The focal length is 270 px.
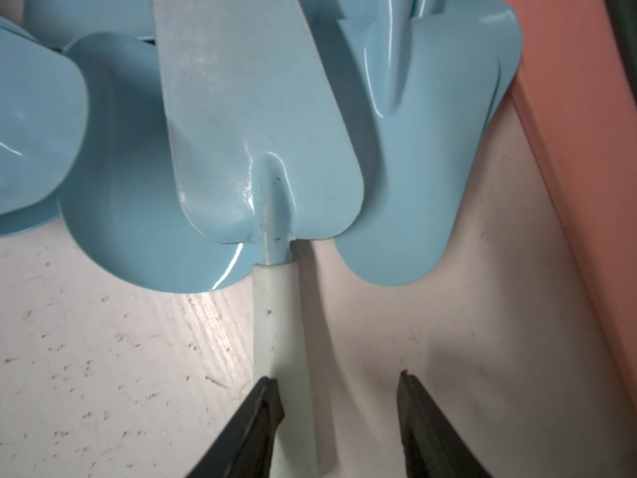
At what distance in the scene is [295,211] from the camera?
0.10 meters

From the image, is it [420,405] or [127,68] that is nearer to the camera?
[420,405]

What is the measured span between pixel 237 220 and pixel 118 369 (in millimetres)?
86

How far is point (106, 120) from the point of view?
95 millimetres

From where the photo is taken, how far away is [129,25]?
108 millimetres

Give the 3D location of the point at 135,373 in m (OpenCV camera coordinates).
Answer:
(-0.080, 0.055, 0.124)

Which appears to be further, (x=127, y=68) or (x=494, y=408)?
(x=494, y=408)

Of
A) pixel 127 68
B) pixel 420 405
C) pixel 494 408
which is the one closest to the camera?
pixel 420 405

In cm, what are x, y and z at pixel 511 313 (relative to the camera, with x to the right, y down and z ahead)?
(8.9, 3.2, 11.7)

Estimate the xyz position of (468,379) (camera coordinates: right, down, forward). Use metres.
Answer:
(0.070, 0.061, 0.121)

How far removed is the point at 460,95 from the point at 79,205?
13.7cm

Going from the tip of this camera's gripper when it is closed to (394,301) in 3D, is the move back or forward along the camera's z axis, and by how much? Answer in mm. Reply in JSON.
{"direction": "forward", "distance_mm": 22}

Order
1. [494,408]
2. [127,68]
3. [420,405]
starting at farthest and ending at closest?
[494,408] → [127,68] → [420,405]

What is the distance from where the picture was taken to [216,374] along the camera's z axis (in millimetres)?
123

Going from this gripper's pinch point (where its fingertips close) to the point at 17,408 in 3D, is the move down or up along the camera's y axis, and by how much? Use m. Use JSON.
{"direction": "down", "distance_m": 0.019}

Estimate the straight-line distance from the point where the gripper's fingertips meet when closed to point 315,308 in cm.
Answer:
3.2

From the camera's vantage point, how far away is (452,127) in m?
0.10

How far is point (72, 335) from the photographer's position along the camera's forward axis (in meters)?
0.12

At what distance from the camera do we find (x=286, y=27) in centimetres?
8.4

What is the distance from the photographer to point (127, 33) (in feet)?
0.35

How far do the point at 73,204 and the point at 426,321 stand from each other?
140 millimetres

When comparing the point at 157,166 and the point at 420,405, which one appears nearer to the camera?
the point at 420,405

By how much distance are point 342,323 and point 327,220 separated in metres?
0.05

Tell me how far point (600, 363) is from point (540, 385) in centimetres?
3.1

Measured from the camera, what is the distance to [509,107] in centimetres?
10.8

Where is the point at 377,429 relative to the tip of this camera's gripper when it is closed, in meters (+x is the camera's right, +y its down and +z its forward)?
(0.021, 0.033, 0.029)

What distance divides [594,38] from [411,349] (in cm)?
14.5
